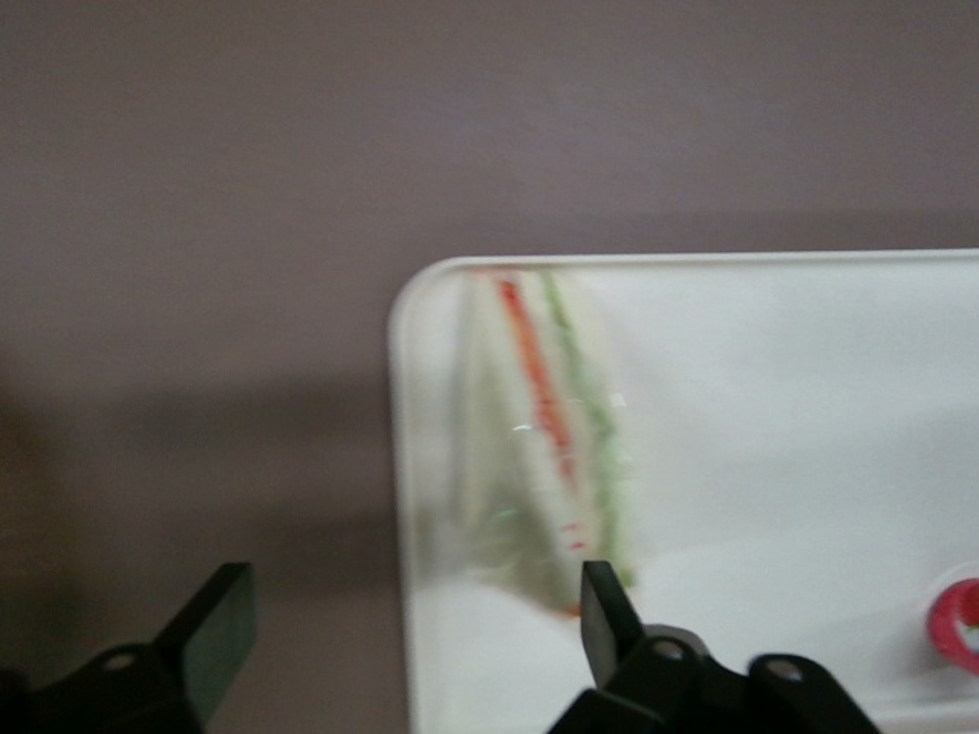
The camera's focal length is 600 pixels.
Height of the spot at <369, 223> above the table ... 0.0 inches
